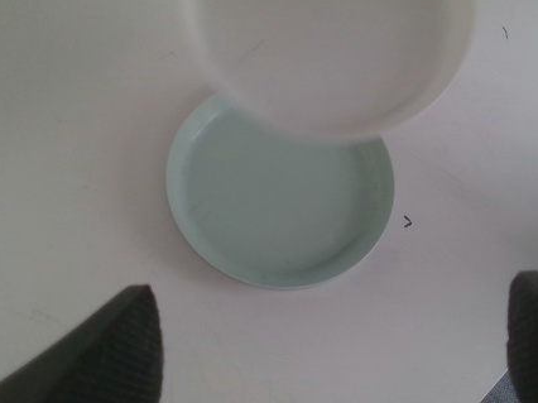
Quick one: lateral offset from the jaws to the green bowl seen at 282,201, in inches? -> Estimate: 1.4in to the left.
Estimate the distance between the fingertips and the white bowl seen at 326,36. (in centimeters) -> roughly 27.9cm
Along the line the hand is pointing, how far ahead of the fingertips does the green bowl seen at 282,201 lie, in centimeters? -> That'd be 34.4cm.
